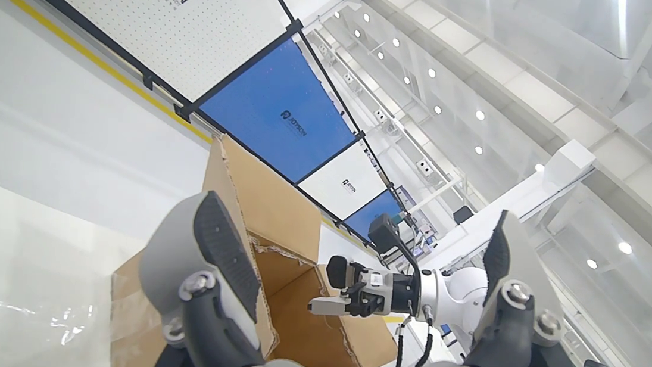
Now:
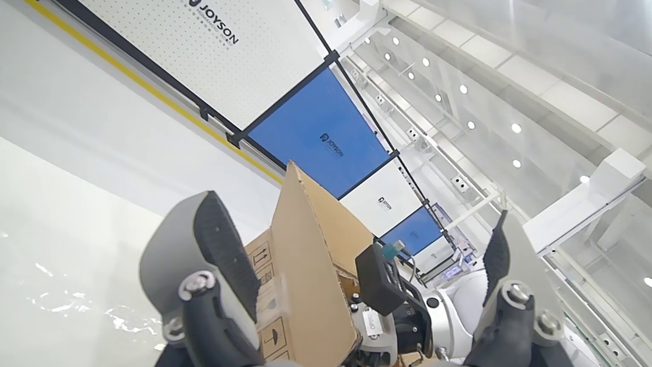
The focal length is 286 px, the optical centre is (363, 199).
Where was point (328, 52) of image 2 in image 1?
[291, 21]
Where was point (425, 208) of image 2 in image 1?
[389, 191]
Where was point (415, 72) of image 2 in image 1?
[385, 52]
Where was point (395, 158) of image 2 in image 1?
[361, 140]
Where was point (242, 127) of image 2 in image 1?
[192, 99]
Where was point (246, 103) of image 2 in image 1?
[197, 72]
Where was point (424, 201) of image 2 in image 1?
[388, 184]
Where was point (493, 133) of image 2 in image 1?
[458, 119]
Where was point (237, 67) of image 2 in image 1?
[188, 31]
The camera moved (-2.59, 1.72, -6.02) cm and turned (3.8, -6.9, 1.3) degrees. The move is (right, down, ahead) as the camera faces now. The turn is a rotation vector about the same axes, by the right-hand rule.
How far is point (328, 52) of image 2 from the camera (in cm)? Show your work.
Same point in image 1: (291, 21)
Lens distortion: small
Corrected for the turn = (291, 21) rotated by (-3.8, 6.9, -1.3) degrees = (325, 51)
Parallax in x = 325 - 328 = -3 px, too small to triangulate
Depth ≈ 230.2 cm
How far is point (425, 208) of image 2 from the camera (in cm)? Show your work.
Same point in image 1: (389, 191)
Lens distortion: small
Corrected for the turn = (389, 191) rotated by (-3.8, 6.9, -1.3) degrees = (424, 209)
Parallax in x = 424 - 425 = -1 px, too small to triangulate
Depth ≈ 458.3 cm
